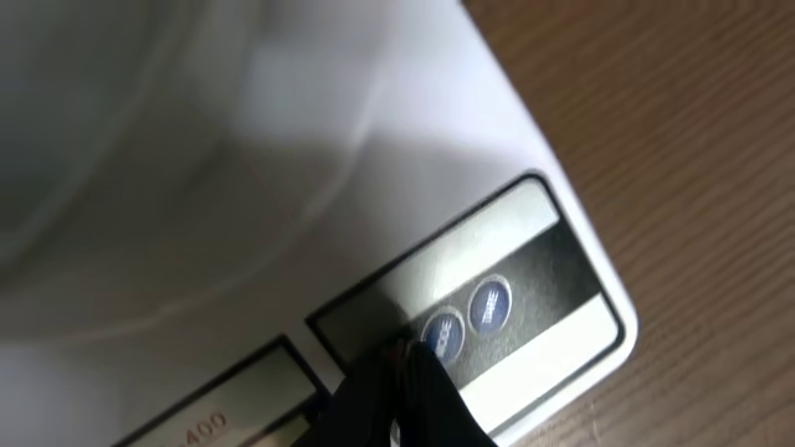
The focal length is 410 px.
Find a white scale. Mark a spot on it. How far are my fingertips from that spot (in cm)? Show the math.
Where the fingertips would meet: pixel (396, 366), depth: about 9.5 cm
White scale: pixel (189, 327), depth: about 9.3 cm
Ahead = object depth - fingertip depth = 9.3 - 9.5 = -0.2 cm
Right of the fingertips: about -4.8 cm
Down from the fingertips: about -1.0 cm
Straight-line distance = sqrt(ahead^2 + right^2 + down^2) = sqrt((-0.2)^2 + (-4.8)^2 + (-1.0)^2) = 4.9 cm
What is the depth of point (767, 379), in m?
0.13
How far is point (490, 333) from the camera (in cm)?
10.4
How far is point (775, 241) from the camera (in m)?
0.13
